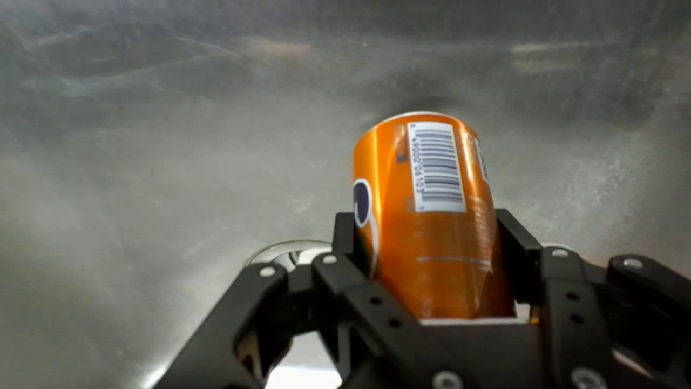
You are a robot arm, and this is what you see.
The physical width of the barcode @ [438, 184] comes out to 1.8 cm.
